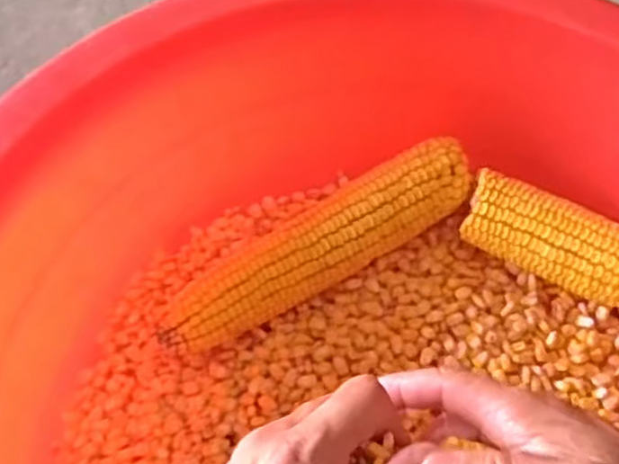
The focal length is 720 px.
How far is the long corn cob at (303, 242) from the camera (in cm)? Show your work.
Edge pixels: (160, 340), (467, 157)
Actual span ≈ 23.1 cm
Apparent span = √((467 − 160)² + (340 − 157)²) = 357 px
Distance from the camera = focal length × actual span ÷ apparent span = 720 × 23.1 ÷ 357 = 46.6 cm
